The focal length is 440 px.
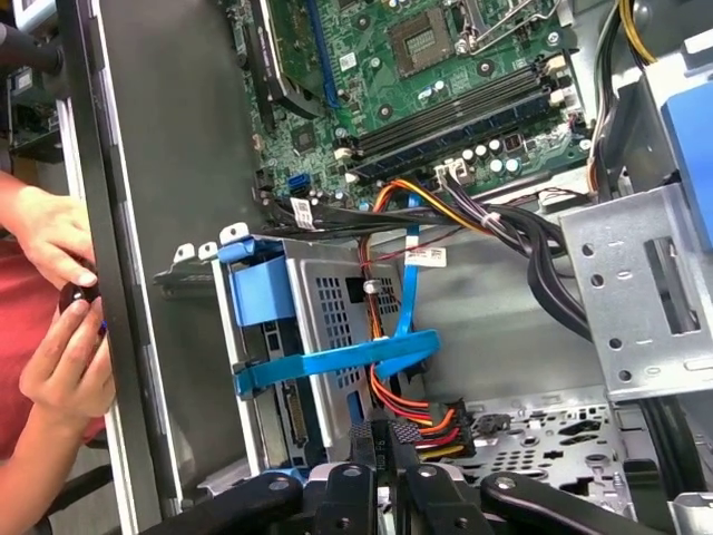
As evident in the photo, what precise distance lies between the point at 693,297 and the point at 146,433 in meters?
0.231

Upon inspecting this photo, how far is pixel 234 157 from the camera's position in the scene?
354 millimetres

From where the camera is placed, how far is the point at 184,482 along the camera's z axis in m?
0.221

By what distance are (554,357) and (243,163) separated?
0.278 meters

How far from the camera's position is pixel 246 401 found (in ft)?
0.685

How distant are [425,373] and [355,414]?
0.117m

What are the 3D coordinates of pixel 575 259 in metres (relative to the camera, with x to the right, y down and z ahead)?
(0.071, -0.005, 0.142)

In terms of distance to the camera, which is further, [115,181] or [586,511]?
[115,181]

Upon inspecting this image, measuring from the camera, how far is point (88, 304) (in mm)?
436

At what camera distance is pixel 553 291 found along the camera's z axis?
184mm

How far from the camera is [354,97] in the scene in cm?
34.3

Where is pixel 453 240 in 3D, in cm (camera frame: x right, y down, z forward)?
(7.3, -2.5, 32.5)

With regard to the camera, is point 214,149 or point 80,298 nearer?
point 214,149

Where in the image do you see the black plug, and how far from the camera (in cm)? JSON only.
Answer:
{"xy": [458, 429], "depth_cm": 24.4}

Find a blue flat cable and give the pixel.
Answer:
(334, 362)

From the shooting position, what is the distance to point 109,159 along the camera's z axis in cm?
23.5

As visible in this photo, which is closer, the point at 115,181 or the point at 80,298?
the point at 115,181

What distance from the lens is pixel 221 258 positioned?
20.8 cm

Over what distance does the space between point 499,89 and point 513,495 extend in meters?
0.260
